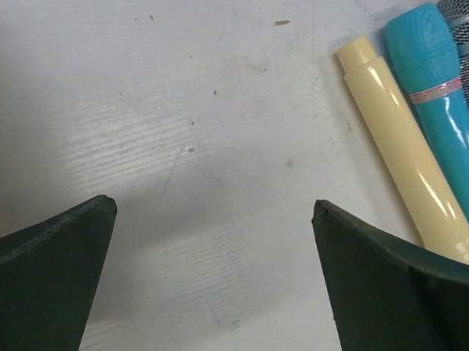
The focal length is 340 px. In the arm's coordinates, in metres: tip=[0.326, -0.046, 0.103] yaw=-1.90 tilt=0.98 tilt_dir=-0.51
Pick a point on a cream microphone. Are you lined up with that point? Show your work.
Cream microphone: at (403, 147)
Going straight down, the gripper lands at: (182, 199)
Gap right in the picture ≈ 0.163 m
Gap up in the picture ≈ 0.040 m
Picture right, in the arm's axes = (cos(yaw), sin(yaw)) = (cos(-1.90), sin(-1.90)) = (-0.323, -0.946)
Picture up, in the arm's axes = (-sin(yaw), cos(yaw)) = (0.946, -0.323)
Move = gap right * picture right + gap up * picture up = 0.163 * (-0.323, -0.946) + 0.040 * (0.946, -0.323) = (-0.015, -0.167) m
New position = tip + move = (0.326, -0.046) + (-0.015, -0.167) = (0.311, -0.213) m
Length of the move = sqrt((-0.015)^2 + (-0.167)^2) = 0.168 m
Lined up (within 0.02 m)? 0.168 >= 0.02, so no
